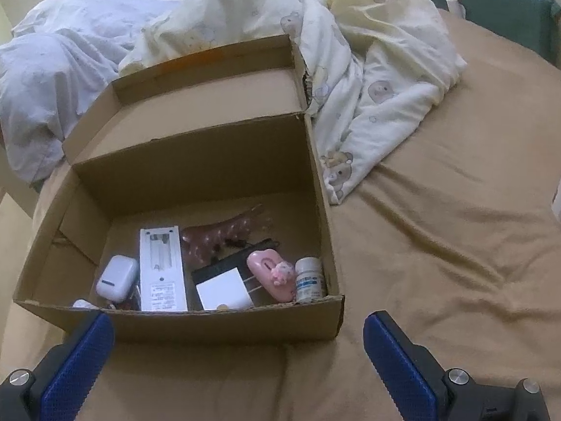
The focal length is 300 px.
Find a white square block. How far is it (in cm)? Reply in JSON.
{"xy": [219, 294], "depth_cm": 25.5}
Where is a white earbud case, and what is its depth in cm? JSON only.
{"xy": [118, 275], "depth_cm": 30.5}
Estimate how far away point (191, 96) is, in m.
0.36
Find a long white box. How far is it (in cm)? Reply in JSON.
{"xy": [160, 270], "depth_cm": 28.6}
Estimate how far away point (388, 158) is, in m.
0.32
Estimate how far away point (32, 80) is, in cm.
43.0
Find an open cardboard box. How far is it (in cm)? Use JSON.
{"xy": [193, 329], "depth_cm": 20.4}
